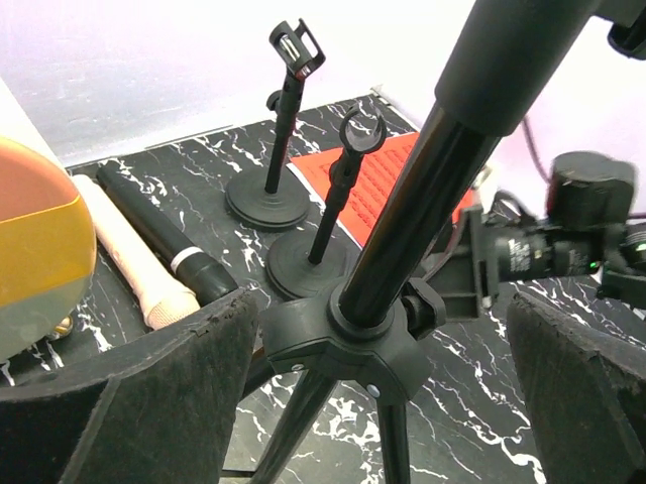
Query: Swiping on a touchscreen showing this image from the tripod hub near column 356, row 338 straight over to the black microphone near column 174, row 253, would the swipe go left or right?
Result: left
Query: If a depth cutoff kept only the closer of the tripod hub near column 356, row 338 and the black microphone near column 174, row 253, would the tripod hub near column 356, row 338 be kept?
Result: yes
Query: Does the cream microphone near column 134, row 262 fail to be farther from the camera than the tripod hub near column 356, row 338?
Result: no
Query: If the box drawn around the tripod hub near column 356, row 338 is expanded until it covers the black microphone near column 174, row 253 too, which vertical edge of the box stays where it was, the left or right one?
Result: right
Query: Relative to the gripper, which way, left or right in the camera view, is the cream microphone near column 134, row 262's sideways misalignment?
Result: left
